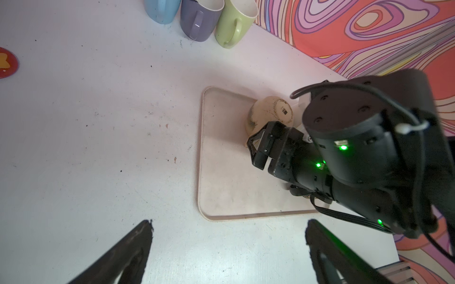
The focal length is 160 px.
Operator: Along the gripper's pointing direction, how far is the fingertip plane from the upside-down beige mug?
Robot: ~24.8 centimetres
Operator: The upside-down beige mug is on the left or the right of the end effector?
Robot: right
